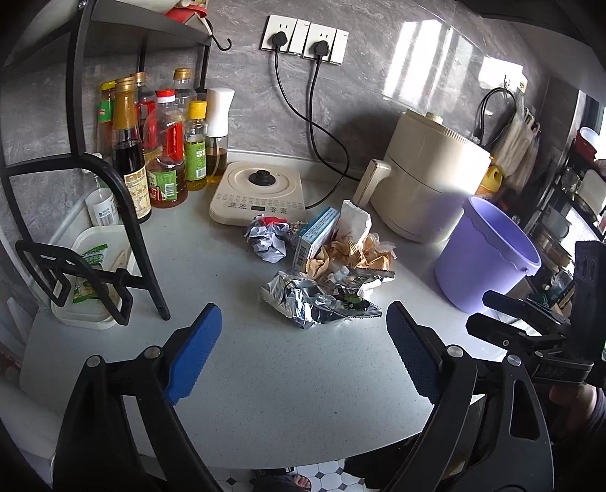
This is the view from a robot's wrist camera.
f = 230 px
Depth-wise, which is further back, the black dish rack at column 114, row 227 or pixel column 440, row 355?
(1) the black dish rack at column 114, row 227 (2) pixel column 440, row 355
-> (1)
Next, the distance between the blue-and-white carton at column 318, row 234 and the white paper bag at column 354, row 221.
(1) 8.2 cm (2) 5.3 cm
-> (1)
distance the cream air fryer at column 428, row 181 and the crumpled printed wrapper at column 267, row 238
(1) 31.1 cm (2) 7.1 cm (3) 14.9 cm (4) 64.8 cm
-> (1)
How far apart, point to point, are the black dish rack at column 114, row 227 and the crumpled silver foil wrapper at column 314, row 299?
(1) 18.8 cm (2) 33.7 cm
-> (2)
